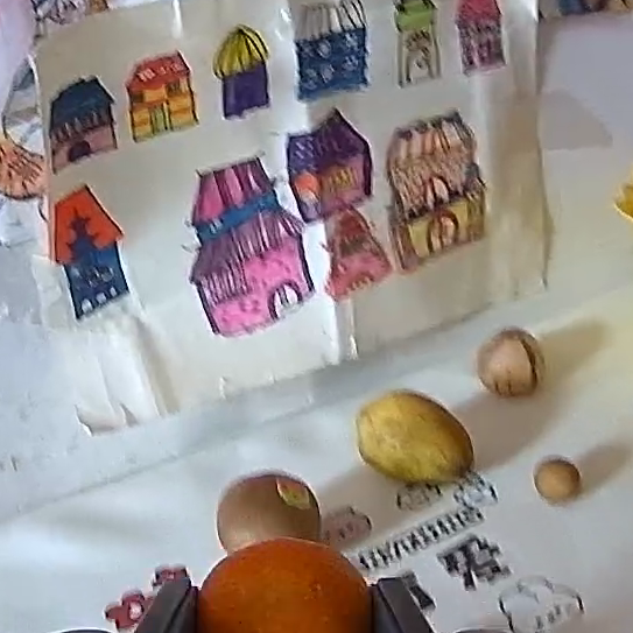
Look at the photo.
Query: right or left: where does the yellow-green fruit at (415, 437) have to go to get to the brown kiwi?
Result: left
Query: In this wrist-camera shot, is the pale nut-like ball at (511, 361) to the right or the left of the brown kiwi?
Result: right
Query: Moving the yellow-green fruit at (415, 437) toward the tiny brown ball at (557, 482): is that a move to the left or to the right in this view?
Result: right
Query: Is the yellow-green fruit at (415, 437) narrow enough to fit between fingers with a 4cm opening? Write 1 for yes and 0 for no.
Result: 0
